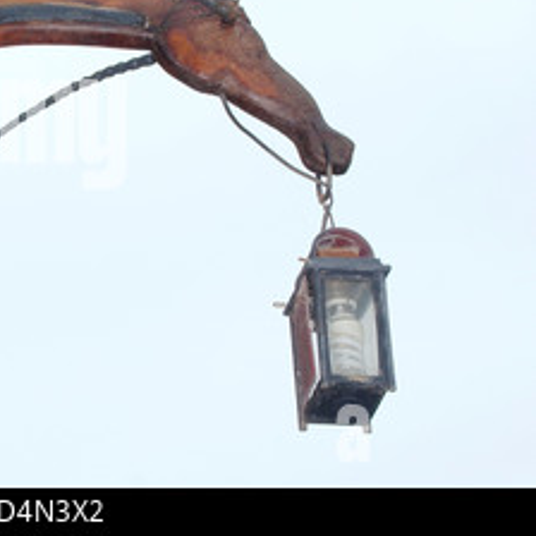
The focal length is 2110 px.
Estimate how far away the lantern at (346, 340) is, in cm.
345.1
